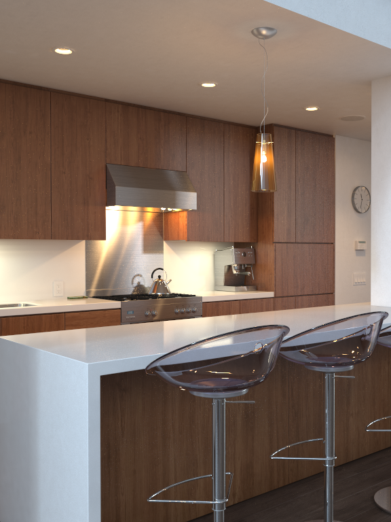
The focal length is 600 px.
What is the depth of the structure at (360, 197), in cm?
672.2
